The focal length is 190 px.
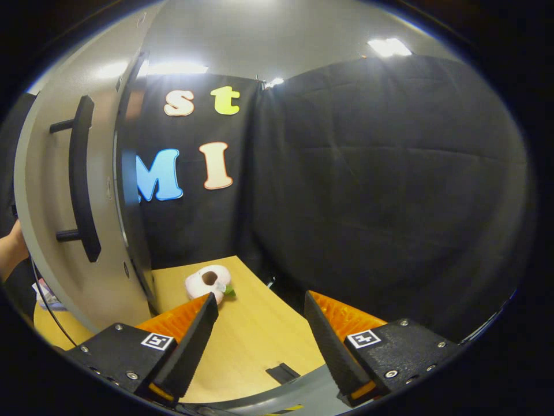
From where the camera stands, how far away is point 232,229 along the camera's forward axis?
996 millimetres

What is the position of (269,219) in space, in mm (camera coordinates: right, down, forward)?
(-37, 68, 967)

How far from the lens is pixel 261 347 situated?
1.153 feet

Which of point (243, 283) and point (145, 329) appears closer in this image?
point (145, 329)

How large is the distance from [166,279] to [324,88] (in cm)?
121.5

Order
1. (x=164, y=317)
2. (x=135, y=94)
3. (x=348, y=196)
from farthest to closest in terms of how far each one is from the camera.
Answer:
(x=348, y=196), (x=135, y=94), (x=164, y=317)

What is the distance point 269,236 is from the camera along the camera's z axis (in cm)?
96.6

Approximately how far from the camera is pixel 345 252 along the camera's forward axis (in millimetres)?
688

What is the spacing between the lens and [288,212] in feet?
2.905

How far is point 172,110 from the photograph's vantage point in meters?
0.773

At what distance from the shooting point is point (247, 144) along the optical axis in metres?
1.046

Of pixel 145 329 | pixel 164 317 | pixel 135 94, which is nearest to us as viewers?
pixel 145 329

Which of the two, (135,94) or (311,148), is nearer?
(135,94)

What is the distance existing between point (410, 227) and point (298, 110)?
2.652 feet

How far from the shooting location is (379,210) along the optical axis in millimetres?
596

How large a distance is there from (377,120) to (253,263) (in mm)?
1072

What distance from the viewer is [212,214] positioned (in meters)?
0.922

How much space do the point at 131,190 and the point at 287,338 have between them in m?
0.665

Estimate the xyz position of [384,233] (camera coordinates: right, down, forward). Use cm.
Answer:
(39.6, 10.2, 58.4)

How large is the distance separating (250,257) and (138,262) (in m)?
0.773

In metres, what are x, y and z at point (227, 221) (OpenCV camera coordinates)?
(-0.267, 0.084, 0.970)

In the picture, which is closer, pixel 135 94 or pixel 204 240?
pixel 135 94

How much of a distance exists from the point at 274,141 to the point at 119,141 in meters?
0.816
